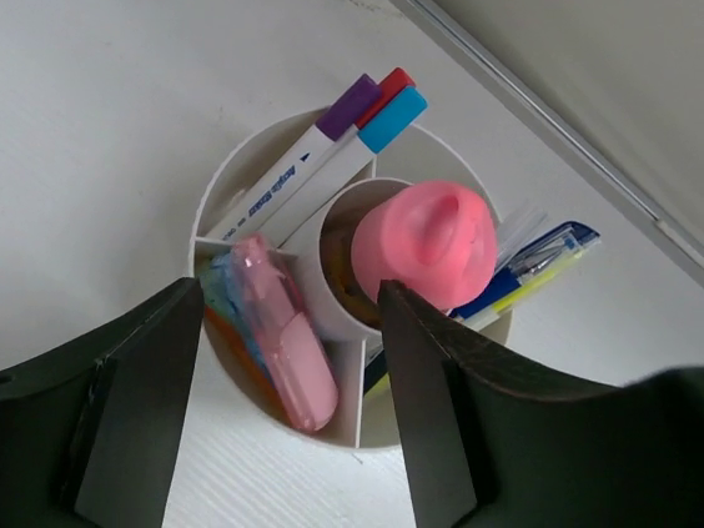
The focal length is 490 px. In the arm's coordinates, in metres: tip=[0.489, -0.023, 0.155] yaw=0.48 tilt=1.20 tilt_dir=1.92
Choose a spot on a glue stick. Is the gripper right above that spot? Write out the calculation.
Glue stick: pixel (423, 241)
Where the gripper would land: (264, 304)
Offset right in the image ≈ 0.036 m
Offset up in the image ≈ 0.013 m
Image right, in the arm's axes = (cos(yaw), sin(yaw)) = (cos(0.48), sin(0.48)) = (0.887, 0.462)
Image up, in the arm's axes = (-sin(yaw), cos(yaw)) = (-0.462, 0.887)
Move = offset right × image right + offset up × image up = 0.036 × (0.887, 0.462) + 0.013 × (-0.462, 0.887) = (0.026, 0.028) m
Target = tip + move = (0.489, -0.023) + (0.026, 0.028) = (0.515, 0.005) m
Length of the move = √(0.026² + 0.028²) = 0.038 m
Lined up (within 0.02 m)? 0.038 ≥ 0.02, so no
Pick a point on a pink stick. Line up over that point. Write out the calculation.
Pink stick: pixel (286, 347)
Where the gripper would land: (264, 304)
Offset right in the image ≈ 0.009 m
Offset up in the image ≈ -0.015 m
Image right, in the arm's axes = (cos(yaw), sin(yaw)) = (cos(0.48), sin(0.48)) = (0.887, 0.462)
Image up, in the arm's axes = (-sin(yaw), cos(yaw)) = (-0.462, 0.887)
Move = offset right × image right + offset up × image up = 0.009 × (0.887, 0.462) + (-0.015) × (-0.462, 0.887) = (0.015, -0.009) m
Target = tip + move = (0.489, -0.023) + (0.015, -0.009) = (0.504, -0.032) m
Length of the move = √(0.015² + (-0.009)²) = 0.017 m
Lined up to begin with (within 0.02 m)? 0.017 < 0.02, so yes
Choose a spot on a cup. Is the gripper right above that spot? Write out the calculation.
Cup: pixel (232, 169)
Where the gripper would land: (264, 304)
Offset right in the image ≈ -0.012 m
Offset up in the image ≈ 0.060 m
Image right, in the arm's axes = (cos(yaw), sin(yaw)) = (cos(0.48), sin(0.48)) = (0.887, 0.462)
Image up, in the arm's axes = (-sin(yaw), cos(yaw)) = (-0.462, 0.887)
Move = offset right × image right + offset up × image up = -0.012 × (0.887, 0.462) + 0.060 × (-0.462, 0.887) = (-0.038, 0.048) m
Target = tip + move = (0.489, -0.023) + (-0.038, 0.048) = (0.451, 0.025) m
Length of the move = √((-0.038)² + 0.048²) = 0.061 m
Lined up (within 0.02 m)? 0.061 ≥ 0.02, so no
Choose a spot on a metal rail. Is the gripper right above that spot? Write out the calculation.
Metal rail: pixel (504, 84)
Where the gripper would land: (264, 304)
Offset right in the image ≈ 0.213 m
Offset up in the image ≈ 0.198 m
Image right, in the arm's axes = (cos(yaw), sin(yaw)) = (cos(0.48), sin(0.48)) = (0.887, 0.462)
Image up, in the arm's axes = (-sin(yaw), cos(yaw)) = (-0.462, 0.887)
Move = offset right × image right + offset up × image up = 0.213 × (0.887, 0.462) + 0.198 × (-0.462, 0.887) = (0.097, 0.274) m
Target = tip + move = (0.489, -0.023) + (0.097, 0.274) = (0.586, 0.251) m
Length of the move = √(0.097² + 0.274²) = 0.291 m
Lined up (within 0.02 m)? 0.291 ≥ 0.02, so no
